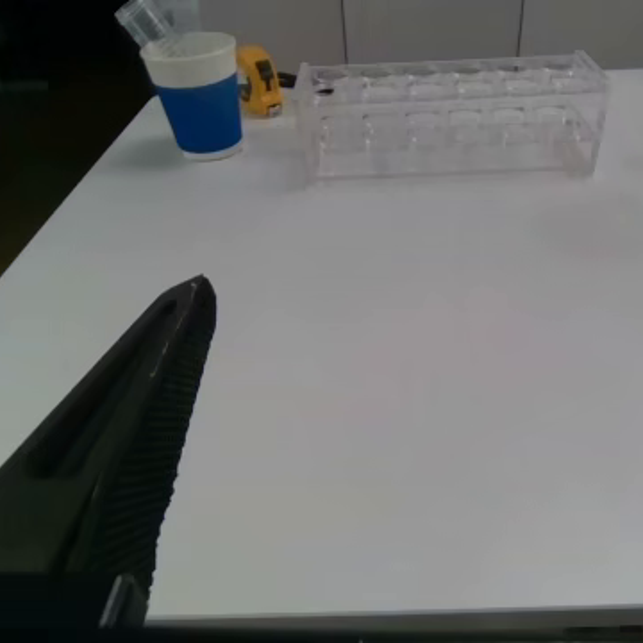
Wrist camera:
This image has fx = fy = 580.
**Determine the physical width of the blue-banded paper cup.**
0.061 meters

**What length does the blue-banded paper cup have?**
0.105 meters

